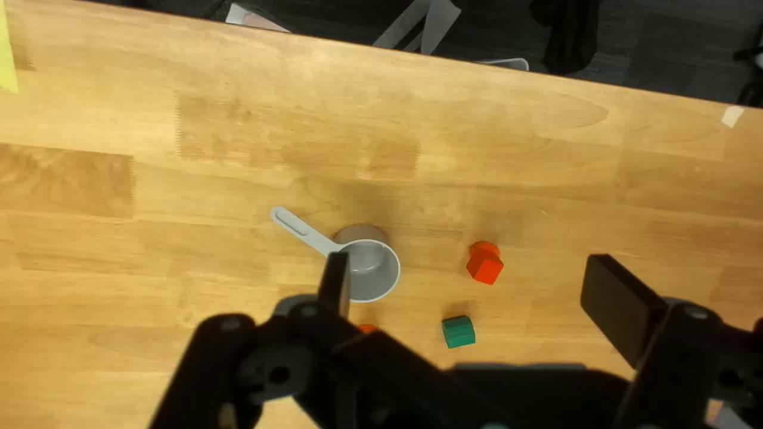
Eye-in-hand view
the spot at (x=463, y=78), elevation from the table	0 millimetres
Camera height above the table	498 millimetres
